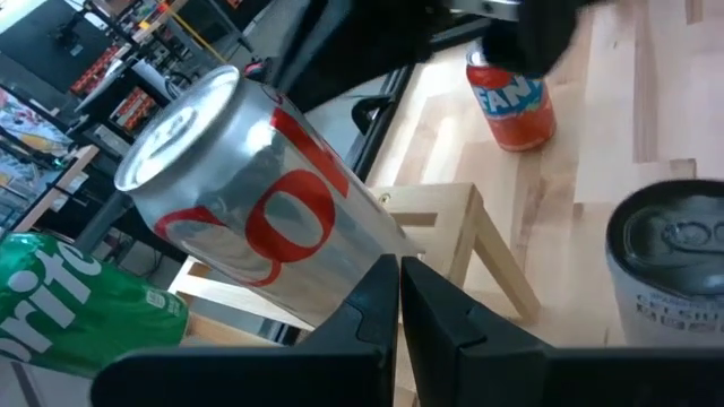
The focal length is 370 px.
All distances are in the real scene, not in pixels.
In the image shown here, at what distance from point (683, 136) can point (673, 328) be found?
0.840 ft

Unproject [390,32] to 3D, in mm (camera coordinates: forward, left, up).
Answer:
(169, -12, 81)

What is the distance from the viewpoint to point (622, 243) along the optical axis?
152 millimetres

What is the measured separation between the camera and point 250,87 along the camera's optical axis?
0.380ft

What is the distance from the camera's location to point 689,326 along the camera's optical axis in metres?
0.143

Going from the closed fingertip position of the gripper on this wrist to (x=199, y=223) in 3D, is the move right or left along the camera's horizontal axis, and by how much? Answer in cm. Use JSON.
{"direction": "left", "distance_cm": 6.0}

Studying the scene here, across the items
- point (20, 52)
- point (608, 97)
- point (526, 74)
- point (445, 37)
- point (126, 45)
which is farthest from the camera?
point (126, 45)

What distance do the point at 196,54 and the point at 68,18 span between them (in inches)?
53.43

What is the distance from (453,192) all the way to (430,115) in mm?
359

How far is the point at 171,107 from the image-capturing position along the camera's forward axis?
13.4 centimetres

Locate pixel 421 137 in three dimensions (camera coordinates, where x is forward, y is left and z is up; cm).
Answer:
(51.9, -8.0, 9.9)

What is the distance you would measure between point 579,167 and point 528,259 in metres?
0.109

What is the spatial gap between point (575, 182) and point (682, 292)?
242 mm

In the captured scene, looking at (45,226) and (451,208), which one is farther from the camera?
(45,226)

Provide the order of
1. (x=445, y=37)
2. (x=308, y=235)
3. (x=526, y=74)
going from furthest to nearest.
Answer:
(x=445, y=37) > (x=526, y=74) > (x=308, y=235)

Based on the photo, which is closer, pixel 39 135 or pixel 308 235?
pixel 308 235

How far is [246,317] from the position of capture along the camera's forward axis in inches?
9.55

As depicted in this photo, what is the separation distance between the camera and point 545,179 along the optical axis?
373 millimetres

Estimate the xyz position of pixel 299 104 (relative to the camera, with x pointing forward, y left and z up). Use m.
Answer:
(0.176, 0.032, 0.049)

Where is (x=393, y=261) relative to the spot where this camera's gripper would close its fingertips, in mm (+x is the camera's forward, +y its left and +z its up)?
(-9, 2, 4)

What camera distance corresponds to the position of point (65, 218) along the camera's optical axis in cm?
233.1

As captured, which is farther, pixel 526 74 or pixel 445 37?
pixel 445 37

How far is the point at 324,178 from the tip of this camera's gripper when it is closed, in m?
0.042

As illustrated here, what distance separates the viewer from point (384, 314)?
68 mm

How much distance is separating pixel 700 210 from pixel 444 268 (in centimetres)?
10.5

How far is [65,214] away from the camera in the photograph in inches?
91.52

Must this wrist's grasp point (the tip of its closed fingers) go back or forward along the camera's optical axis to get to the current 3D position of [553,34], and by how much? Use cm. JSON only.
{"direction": "forward", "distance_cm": 1.9}
